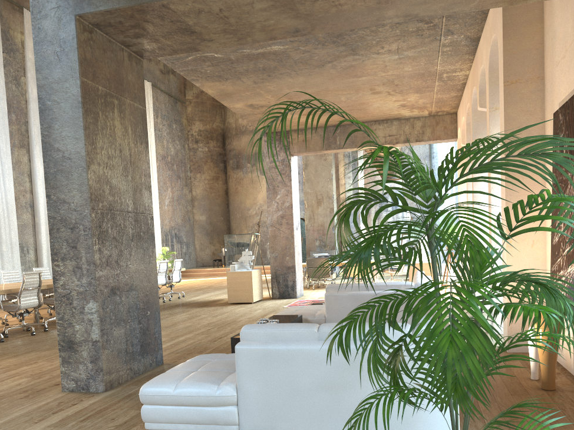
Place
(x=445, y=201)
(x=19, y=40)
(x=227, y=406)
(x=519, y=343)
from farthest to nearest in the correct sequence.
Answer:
(x=445, y=201)
(x=19, y=40)
(x=519, y=343)
(x=227, y=406)

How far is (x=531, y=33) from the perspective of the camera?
17.8 feet

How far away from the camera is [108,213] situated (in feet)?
15.9

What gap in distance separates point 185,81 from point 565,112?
2529cm

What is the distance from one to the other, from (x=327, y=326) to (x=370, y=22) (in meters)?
3.15

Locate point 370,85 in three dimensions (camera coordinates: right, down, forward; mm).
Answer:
(1398, -2150, 9041)

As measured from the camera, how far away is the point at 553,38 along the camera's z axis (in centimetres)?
502

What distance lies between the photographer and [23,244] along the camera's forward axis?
50.7ft

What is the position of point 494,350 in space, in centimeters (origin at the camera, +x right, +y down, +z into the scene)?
(72, 47, 176)

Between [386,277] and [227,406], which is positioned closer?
[227,406]

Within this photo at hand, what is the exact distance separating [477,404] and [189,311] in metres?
7.60

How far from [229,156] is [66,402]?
2401 cm

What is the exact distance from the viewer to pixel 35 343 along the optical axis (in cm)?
732

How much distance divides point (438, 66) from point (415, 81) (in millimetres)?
705

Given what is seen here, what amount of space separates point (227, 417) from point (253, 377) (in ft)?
1.05

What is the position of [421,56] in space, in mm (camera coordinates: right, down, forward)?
(1932, -2251, 7790)

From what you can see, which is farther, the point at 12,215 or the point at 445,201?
the point at 445,201

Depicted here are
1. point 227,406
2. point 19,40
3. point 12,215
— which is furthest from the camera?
point 19,40

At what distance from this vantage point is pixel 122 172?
5134 millimetres

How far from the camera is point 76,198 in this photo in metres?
4.61

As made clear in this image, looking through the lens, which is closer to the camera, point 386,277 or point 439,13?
point 439,13

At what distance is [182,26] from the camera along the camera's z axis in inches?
196

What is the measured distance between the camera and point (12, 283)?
9.97 meters
